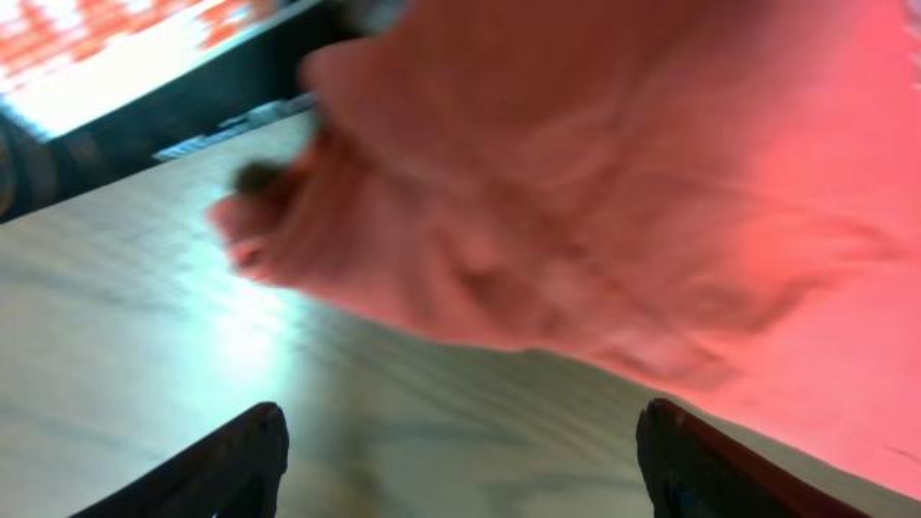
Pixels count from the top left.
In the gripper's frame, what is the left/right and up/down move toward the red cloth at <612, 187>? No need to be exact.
Move the gripper 5 cm right and 2 cm up.
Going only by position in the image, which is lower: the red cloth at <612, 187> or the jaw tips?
In the image, the jaw tips appear lower than the red cloth at <612, 187>.
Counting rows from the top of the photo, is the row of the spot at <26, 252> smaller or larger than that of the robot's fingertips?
The row number is smaller for the spot at <26, 252>.
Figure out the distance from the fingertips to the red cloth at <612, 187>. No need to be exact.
The red cloth at <612, 187> is 11 cm away.
